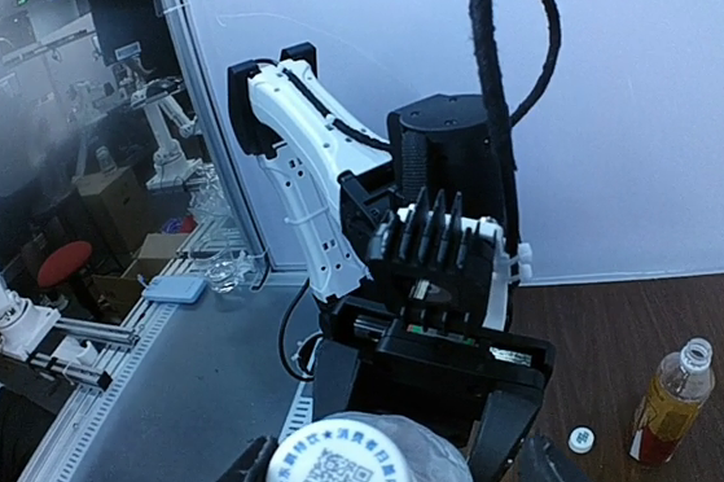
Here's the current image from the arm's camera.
Query: Sweeping your eyes across the image from left to right, which do you reach first, the white cap at (339, 477) or the bottle at (681, 385)?
Result: the white cap
Query: From the camera's view, does the bottle at (681, 385) add to the count of things on the gripper's right side?
Result: yes
Query: Would the white cap at (339, 477) lead if the bottle at (681, 385) and the white cap at (339, 477) got reeled in toward the camera together?
Result: yes
